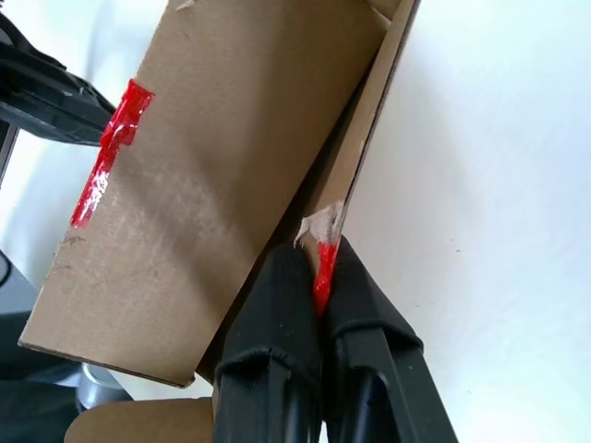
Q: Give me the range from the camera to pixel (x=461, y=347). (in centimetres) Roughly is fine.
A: 15
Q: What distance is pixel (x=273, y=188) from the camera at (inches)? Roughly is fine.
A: 5
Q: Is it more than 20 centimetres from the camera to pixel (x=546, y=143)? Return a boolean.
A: false
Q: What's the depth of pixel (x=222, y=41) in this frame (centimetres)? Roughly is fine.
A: 10
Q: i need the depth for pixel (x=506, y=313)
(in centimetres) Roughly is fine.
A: 14
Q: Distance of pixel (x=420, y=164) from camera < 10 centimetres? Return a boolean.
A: false
